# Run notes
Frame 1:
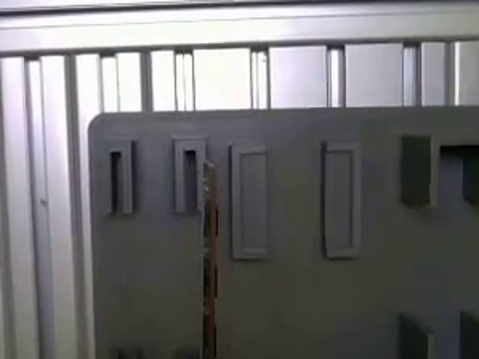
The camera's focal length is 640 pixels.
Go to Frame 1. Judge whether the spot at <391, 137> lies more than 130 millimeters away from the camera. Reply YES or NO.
YES

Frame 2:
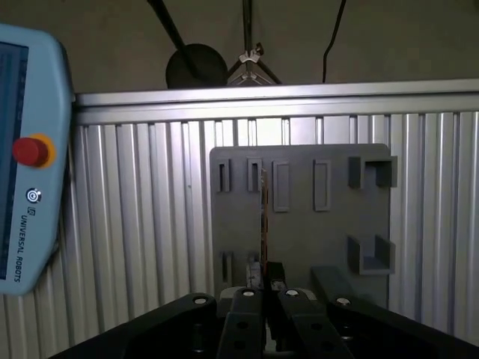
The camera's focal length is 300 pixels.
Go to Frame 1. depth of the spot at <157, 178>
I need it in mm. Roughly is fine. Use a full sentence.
The range from the camera to the spot at <157, 178> is 322 millimeters.

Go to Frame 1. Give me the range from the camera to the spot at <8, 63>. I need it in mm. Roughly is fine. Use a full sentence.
The spot at <8, 63> appears at a camera distance of 320 millimeters.

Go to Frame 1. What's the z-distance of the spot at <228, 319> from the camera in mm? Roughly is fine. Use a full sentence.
Relative to the camera, the spot at <228, 319> sits at a depth of 332 millimeters.

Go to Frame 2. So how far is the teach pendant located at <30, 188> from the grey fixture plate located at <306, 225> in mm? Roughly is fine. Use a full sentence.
The direct distance between the teach pendant located at <30, 188> and the grey fixture plate located at <306, 225> works out to 310 millimeters.

